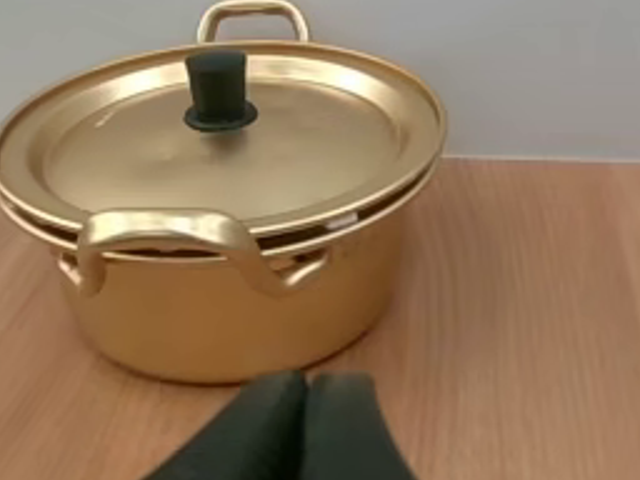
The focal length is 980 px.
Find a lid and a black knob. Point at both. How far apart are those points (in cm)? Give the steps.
Lid: pixel (281, 133), depth ≈ 36.5 cm
Black knob: pixel (218, 108), depth ≈ 36.3 cm
Offset in the image plane ≈ 2.5 cm
Depth offset = 36.5 - 36.3 = 0.2 cm
Distance = √(offset in the image plane² + depth offset²) = √(2.5² + 0.2²) = 2.5 cm
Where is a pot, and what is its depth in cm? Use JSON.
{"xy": [213, 193], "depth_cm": 32.3}
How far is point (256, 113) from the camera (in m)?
0.374
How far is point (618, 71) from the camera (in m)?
0.483
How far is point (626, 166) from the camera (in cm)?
50.0
